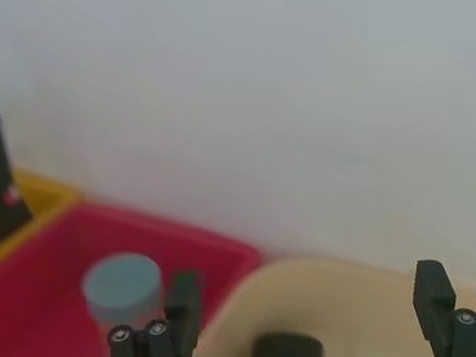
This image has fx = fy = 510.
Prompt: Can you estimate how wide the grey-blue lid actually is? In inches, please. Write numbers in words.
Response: Two inches

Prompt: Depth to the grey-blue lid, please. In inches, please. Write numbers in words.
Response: Thirteen inches

